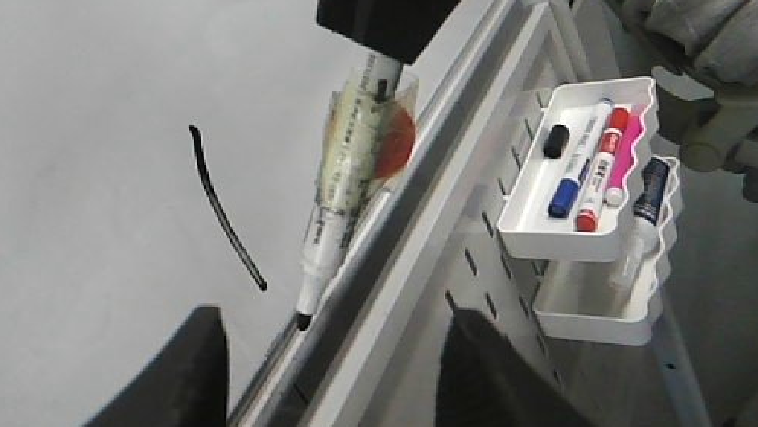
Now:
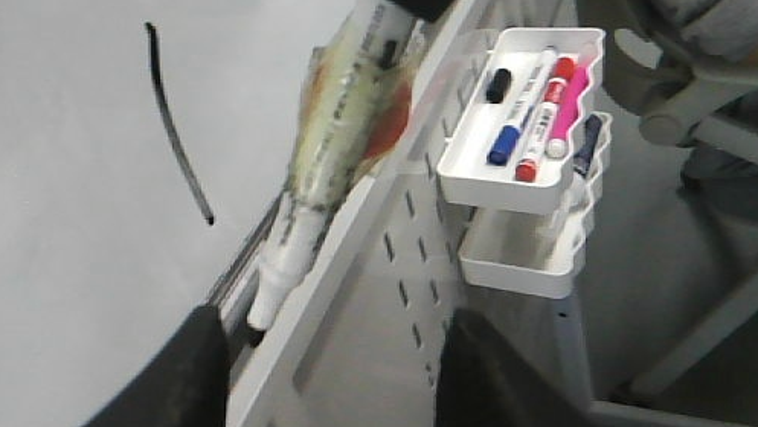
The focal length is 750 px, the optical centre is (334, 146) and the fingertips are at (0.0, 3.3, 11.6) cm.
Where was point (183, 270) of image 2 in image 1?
[242, 332]
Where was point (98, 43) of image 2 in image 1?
[151, 146]
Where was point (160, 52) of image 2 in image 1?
[204, 149]
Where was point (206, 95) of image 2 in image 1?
[250, 180]
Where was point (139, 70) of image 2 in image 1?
[187, 165]
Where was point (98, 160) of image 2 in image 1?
[157, 243]
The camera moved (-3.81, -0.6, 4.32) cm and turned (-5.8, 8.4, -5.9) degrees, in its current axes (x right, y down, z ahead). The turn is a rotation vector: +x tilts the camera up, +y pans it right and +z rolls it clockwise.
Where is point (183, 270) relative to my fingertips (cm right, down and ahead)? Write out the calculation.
Same point in image 1: (242, 332)
Lens distortion: small
With the camera's turn undone = (242, 332) rotated by (5.8, -8.4, 5.9) degrees = (115, 241)
Disparity in x = 115 - 183 = -68 px
Pixels from centre = 115 - 334 = -219 px
Depth = (focal length · move right - pixels from centre · move ahead) / disparity = (750 · (-3.81) - (-219) · 4.32) / (-68) = (-2857.5 - (-946.08)) / (-68) = -1911.42 / (-68) = 28.1 cm
Right of the camera = (x - centre x) · depth / focal length = (183 - 334) · 28.1 / 750 = -5.7 cm
Down from the camera = (y - centre y) · depth / focal length = (270 - 146) · 28.1 / 750 = 4.6 cm
From the fingertips = (right, down, depth) - fingertips = (-5.7, 4.6, 28.1) - (0.0, 3.3, 11.6) = (-5.7, 1.3, 16.5) cm
Would the fingertips close on that exact spot? no
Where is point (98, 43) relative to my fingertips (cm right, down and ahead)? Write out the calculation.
Same point in image 1: (151, 146)
Lens distortion: small
With the camera's turn undone = (151, 146) rotated by (5.8, -8.4, 5.9) degrees = (33, 42)
Disparity in x = 33 - 98 = -65 px
Pixels from centre = 33 - 334 = -301 px
Depth = (focal length · move right - pixels from centre · move ahead) / disparity = (750 · (-3.81) - (-301) · 4.32) / (-65) = (-2857.5 - (-1300.32)) / (-65) = -1557.18 / (-65) = 24.0 cm
Right of the camera = (x - centre x) · depth / focal length = (98 - 334) · 24.0 / 750 = -7.6 cm
Down from the camera = (y - centre y) · depth / focal length = (43 - 146) · 24.0 / 750 = -3.3 cm
From the fingertips = (right, down, depth) - fingertips = (-7.6, -3.3, 24.0) - (0.0, 3.3, 11.6) = (-7.6, -6.6, 12.4) cm
Would the fingertips close on that exact spot? no
